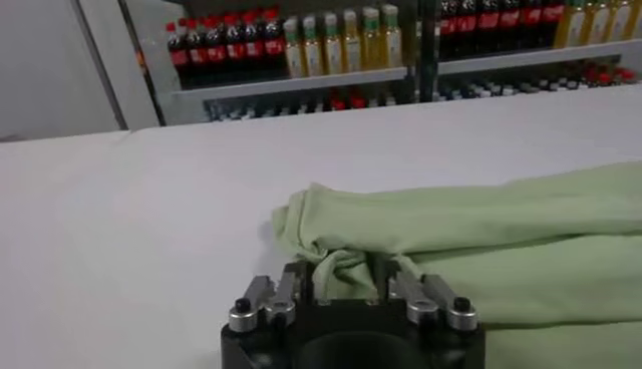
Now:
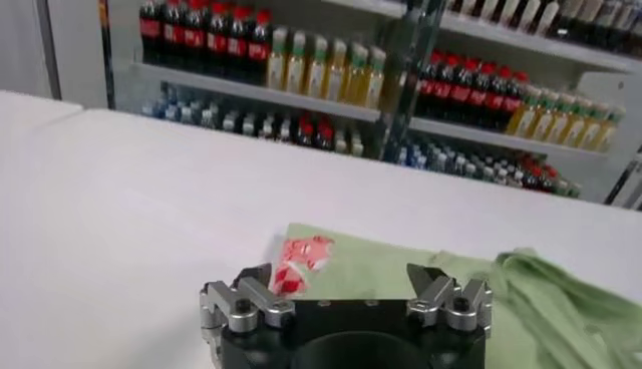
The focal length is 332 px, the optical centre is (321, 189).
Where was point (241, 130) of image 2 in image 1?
hidden
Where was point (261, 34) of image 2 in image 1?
[273, 30]
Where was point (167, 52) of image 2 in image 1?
[198, 74]
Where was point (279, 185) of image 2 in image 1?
[292, 149]
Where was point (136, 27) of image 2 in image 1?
[169, 60]
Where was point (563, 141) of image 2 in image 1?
[631, 35]
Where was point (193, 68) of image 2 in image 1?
[223, 81]
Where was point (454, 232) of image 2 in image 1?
[465, 148]
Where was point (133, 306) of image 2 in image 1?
[177, 257]
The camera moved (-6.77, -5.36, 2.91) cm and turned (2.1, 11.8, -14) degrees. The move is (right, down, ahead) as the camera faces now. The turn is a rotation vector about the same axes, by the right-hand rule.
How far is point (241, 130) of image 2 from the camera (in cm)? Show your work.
In image 1: hidden, so can't triangulate
Depth ~ 129.6 cm
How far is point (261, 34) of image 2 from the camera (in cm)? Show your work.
In image 1: (273, 30)
Lens distortion: small
Corrected for the turn = (273, 30) rotated by (-2.1, -11.8, 14) degrees = (243, 23)
Shift in x = 243 - 261 = -18 px
Pixels from centre = 243 - 321 = -78 px
Depth = (focal length * move right - pixels from centre * move ahead) / shift = (332 * (-6.77) - (-78) * 2.91) / (-18) = (-2247.64 - (-226.98)) / (-18) = -2020.66 / (-18) = 112.3 cm
